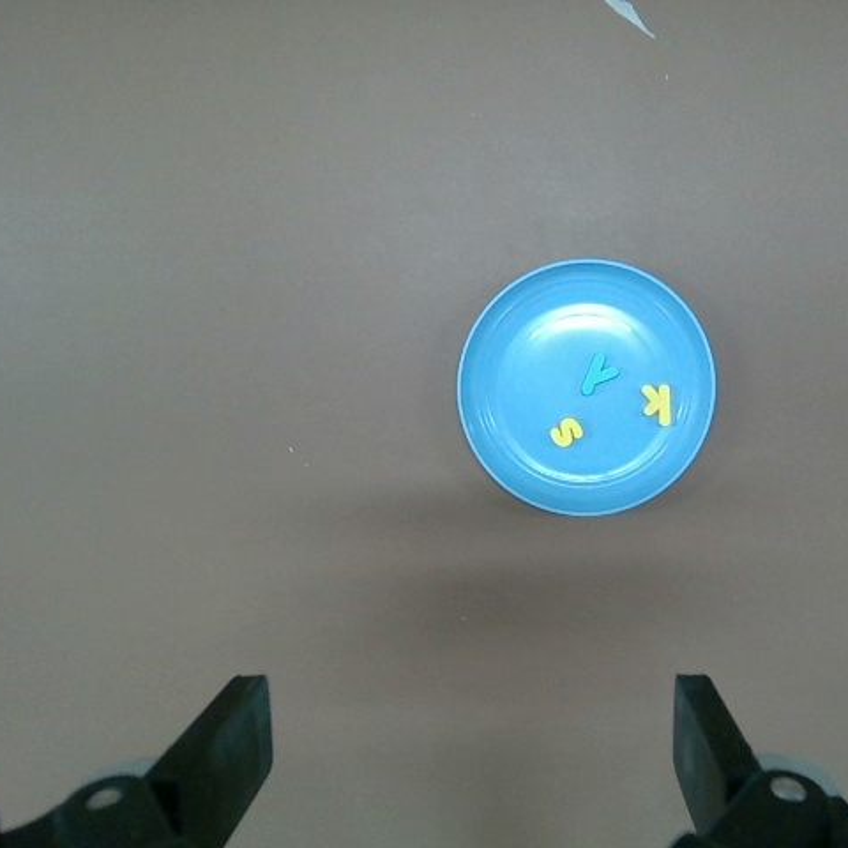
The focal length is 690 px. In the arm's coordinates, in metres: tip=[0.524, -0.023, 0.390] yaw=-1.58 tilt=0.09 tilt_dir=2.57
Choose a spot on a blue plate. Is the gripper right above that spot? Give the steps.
Blue plate: at (589, 371)
Spot straight below the gripper: (528, 429)
Offset right in the image ≈ 0.048 m
Offset up in the image ≈ 0.045 m
Image right, in the arm's axes = (cos(yaw), sin(yaw)) = (cos(-1.58), sin(-1.58)) = (-0.009, -1.000)
Image up, in the arm's axes = (-sin(yaw), cos(yaw)) = (1.000, -0.009)
Move = offset right × image right + offset up × image up = 0.048 × (-0.009, -1.000) + 0.045 × (1.000, -0.009) = (0.045, -0.048) m
New position = tip + move = (0.524, -0.023) + (0.045, -0.048) = (0.569, -0.071) m
Distance to move = √(0.045² + (-0.048)²) = 0.066 m
Lined up (within 0.02 m)? 0.066 ≥ 0.02, so no
